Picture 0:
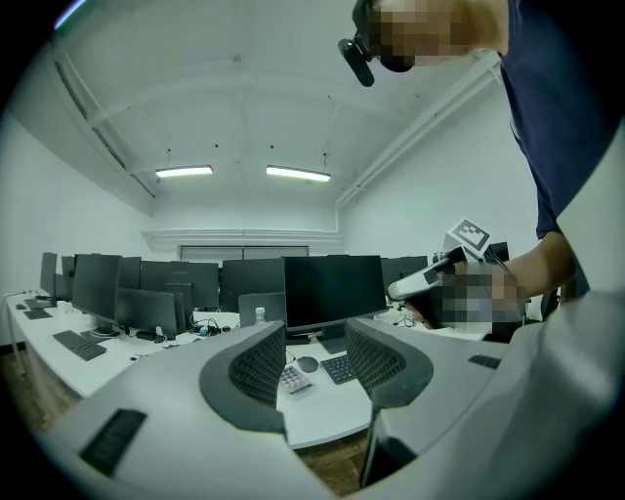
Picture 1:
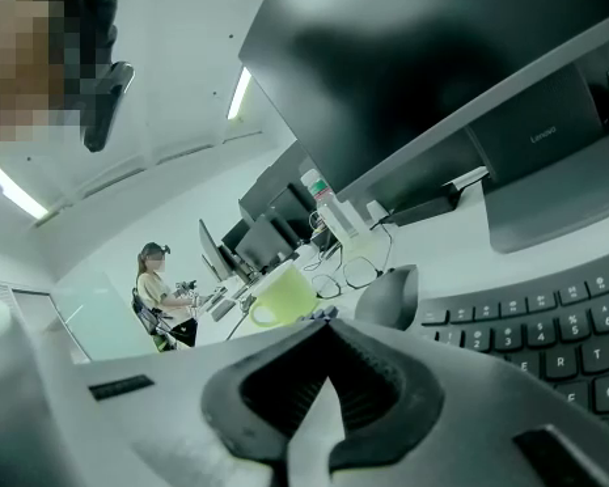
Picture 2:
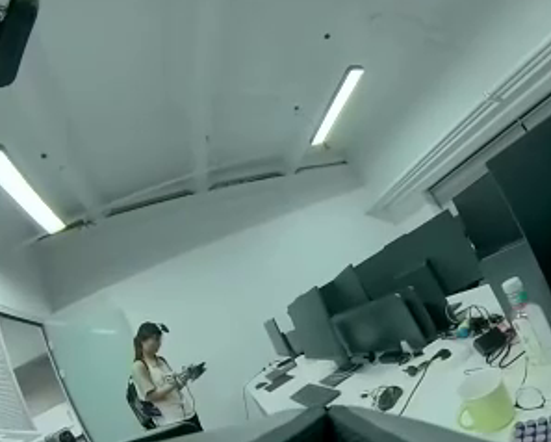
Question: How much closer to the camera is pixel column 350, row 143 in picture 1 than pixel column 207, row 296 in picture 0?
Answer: 0.66 m.

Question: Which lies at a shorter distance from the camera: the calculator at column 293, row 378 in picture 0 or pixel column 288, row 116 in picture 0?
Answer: The calculator at column 293, row 378 in picture 0.

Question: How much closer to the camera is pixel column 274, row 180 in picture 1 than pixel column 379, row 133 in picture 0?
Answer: 1.09 m.

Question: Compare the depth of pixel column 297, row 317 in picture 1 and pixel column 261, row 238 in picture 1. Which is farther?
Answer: Pixel column 261, row 238 in picture 1.

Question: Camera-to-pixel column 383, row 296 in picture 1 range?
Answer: 0.19 m.

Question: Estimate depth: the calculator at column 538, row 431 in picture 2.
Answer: 0.22 m.

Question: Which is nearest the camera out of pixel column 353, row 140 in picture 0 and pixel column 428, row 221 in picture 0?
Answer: Pixel column 428, row 221 in picture 0.

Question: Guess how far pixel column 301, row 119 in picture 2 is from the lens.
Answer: 3.86 m.

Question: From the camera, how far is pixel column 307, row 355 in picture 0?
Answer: 0.55 m.

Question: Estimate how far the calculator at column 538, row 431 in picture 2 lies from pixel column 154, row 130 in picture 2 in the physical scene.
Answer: 3.53 m.

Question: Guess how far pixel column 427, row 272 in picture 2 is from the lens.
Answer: 0.99 m.

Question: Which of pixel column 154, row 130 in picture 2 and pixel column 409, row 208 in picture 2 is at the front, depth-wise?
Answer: Pixel column 154, row 130 in picture 2.

